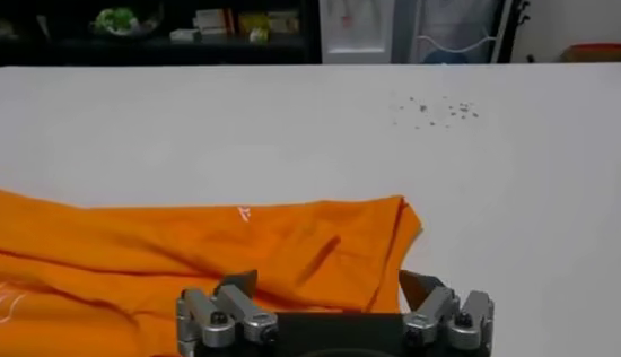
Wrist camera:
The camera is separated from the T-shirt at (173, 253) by 34.5 centimeters.
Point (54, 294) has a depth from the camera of 32.4 centimeters.
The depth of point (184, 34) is 187.3 centimeters.
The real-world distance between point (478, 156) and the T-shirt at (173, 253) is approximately 35.6 centimeters.
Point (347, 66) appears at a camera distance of 66.2 centimeters.
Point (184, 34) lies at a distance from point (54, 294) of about 179.7 centimeters.
